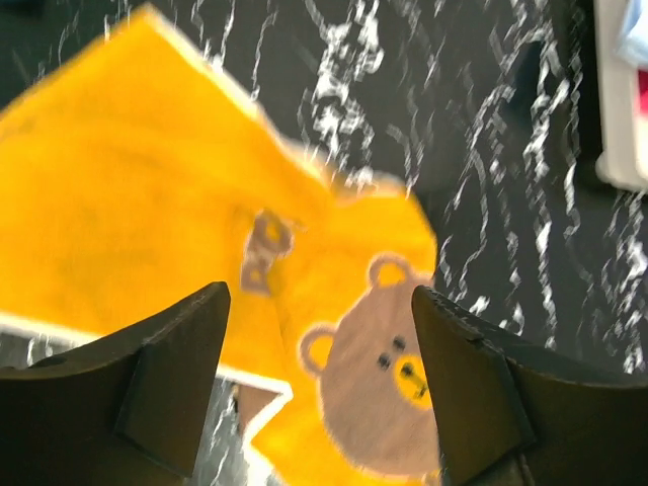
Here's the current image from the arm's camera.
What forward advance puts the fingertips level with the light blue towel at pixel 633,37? Roughly 279 mm
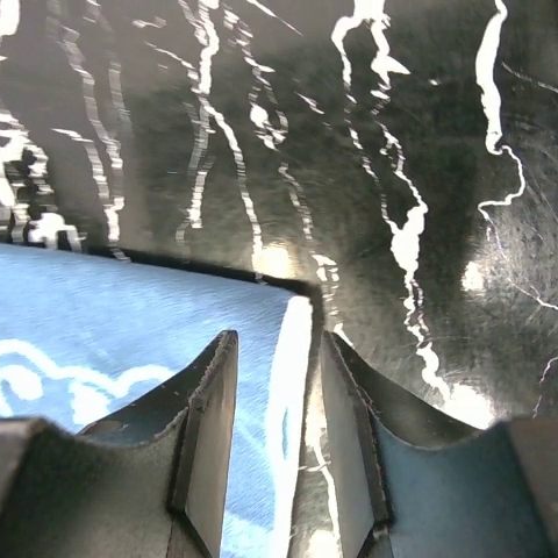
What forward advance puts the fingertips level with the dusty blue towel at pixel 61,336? Roughly 60 mm
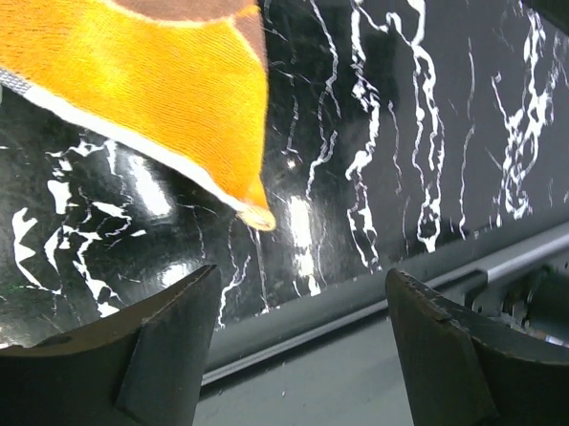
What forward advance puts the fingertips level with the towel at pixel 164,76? Roughly 66 mm
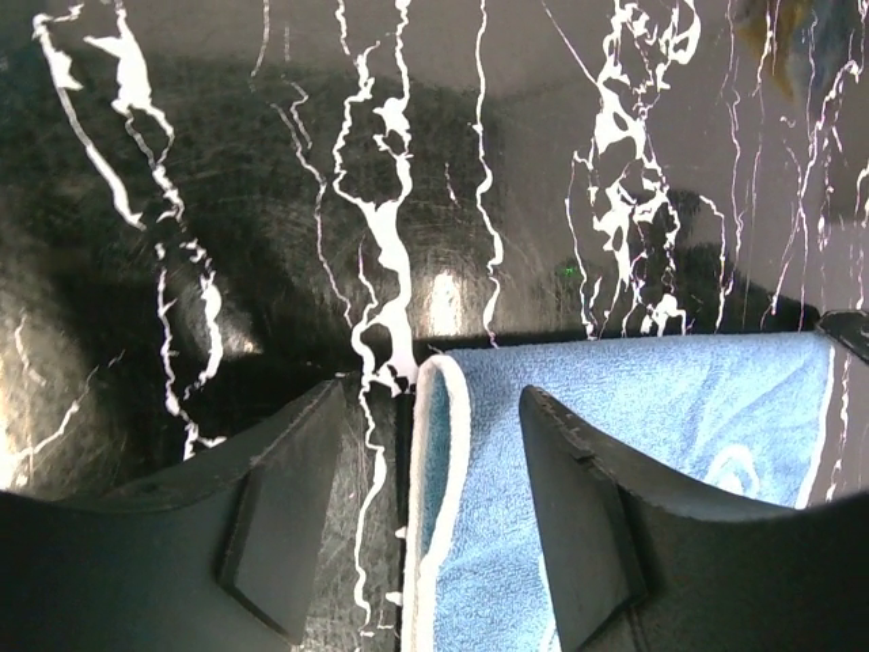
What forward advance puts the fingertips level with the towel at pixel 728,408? Roughly 46 mm
